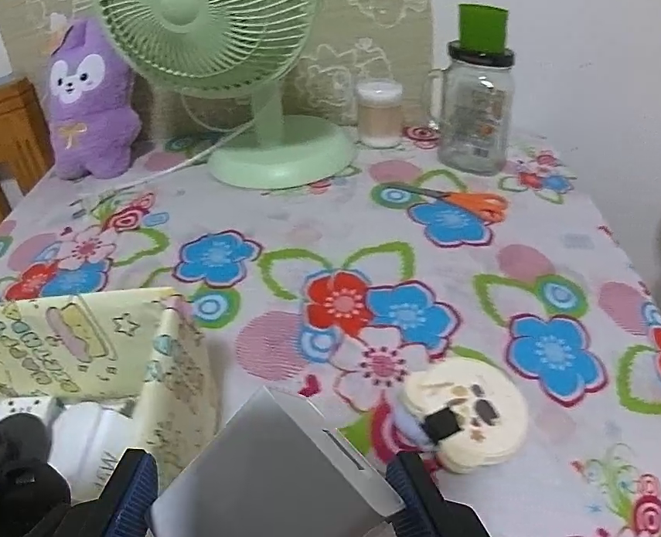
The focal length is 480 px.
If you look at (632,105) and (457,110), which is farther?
(632,105)

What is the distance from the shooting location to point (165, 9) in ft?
1.132

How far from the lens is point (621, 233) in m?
0.712

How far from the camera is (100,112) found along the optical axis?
20.55 inches

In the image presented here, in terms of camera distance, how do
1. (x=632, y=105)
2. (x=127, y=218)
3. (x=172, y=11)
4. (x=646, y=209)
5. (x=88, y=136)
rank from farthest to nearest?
(x=646, y=209)
(x=632, y=105)
(x=88, y=136)
(x=127, y=218)
(x=172, y=11)

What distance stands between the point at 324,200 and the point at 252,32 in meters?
0.182

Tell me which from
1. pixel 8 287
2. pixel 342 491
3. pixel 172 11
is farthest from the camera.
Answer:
pixel 8 287

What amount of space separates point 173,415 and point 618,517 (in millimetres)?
255

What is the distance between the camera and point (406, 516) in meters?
0.092

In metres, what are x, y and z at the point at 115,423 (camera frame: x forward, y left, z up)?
(0.222, 0.112, -0.080)

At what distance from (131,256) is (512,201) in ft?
1.260

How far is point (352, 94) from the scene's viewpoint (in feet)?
2.009

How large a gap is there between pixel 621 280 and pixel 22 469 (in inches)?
17.76

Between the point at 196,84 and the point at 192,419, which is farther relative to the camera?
the point at 196,84

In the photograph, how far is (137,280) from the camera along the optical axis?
1.281ft

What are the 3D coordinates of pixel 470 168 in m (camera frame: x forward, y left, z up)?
(0.515, -0.158, 0.114)

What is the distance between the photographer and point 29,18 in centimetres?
51.4

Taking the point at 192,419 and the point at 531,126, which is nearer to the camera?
the point at 192,419

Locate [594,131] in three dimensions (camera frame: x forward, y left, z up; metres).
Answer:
(0.613, -0.393, 0.214)

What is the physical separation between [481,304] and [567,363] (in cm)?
8.1

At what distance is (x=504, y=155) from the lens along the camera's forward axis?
51.2 centimetres

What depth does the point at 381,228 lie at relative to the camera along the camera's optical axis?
0.435 meters

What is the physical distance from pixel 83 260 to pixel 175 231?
0.316 ft
